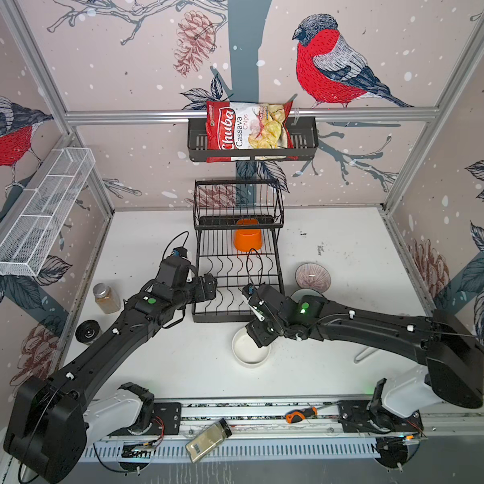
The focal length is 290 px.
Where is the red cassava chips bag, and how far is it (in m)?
(236, 132), 0.888 m
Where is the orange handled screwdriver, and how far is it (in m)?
(297, 416), 0.735 m
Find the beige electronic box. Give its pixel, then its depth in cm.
(199, 446), 67.6 cm
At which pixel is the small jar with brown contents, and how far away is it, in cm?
(105, 297), 87.2 cm
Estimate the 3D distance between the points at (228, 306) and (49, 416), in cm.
55.4
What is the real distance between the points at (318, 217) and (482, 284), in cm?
57.0
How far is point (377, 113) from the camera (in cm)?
93.3
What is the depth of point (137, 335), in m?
0.53
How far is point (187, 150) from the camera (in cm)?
89.4
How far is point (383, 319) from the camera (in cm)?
50.6
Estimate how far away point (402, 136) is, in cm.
102.3
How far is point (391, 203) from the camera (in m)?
1.23
